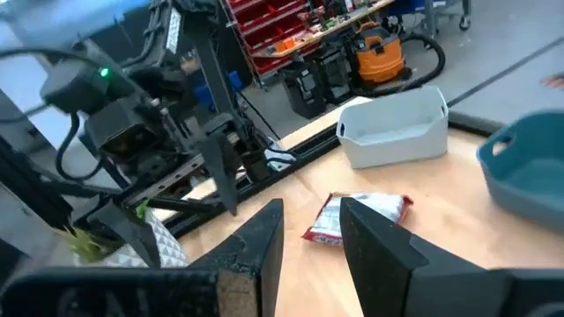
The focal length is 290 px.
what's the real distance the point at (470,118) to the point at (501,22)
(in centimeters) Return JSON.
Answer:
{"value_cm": 351.1}
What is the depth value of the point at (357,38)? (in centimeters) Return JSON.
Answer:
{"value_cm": 289.9}
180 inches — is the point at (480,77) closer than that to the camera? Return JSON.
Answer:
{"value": true}
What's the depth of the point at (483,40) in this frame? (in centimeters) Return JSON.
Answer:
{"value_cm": 287.6}
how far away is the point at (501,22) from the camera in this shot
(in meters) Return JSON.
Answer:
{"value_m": 3.053}
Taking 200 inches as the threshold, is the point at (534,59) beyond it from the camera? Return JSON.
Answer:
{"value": false}
